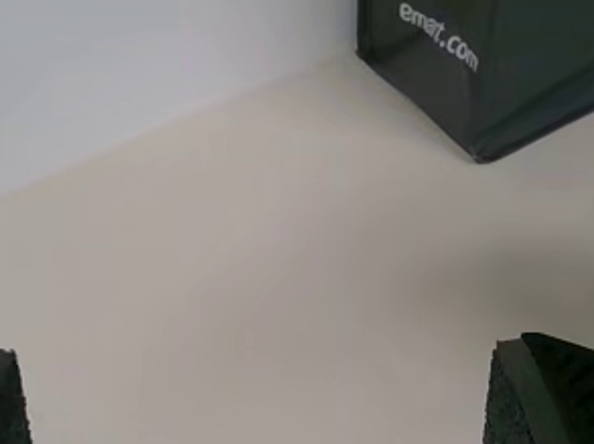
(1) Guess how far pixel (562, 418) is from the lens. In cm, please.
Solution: approx. 9.8 cm
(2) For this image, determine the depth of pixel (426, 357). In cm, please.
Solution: approx. 38.2 cm
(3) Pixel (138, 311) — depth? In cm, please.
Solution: approx. 41.1 cm
